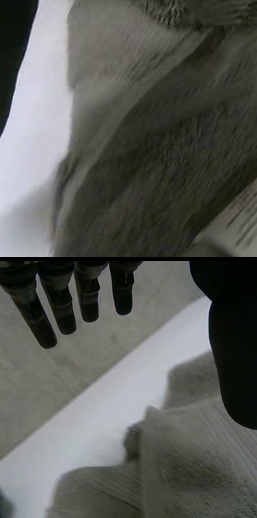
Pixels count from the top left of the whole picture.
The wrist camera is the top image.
Depth to the point at x=17, y=149, please.
a) 394 mm
b) 181 mm
c) 267 mm
b
I'm trying to tell which is farther from the camera, the point at x=28, y=143 or the point at x=36, y=236.
a) the point at x=28, y=143
b) the point at x=36, y=236
a
What is the direct line distance between the point at x=28, y=240 and the point at x=17, y=149?
a) 7 mm
b) 43 mm
c) 13 mm
d) 23 mm
b
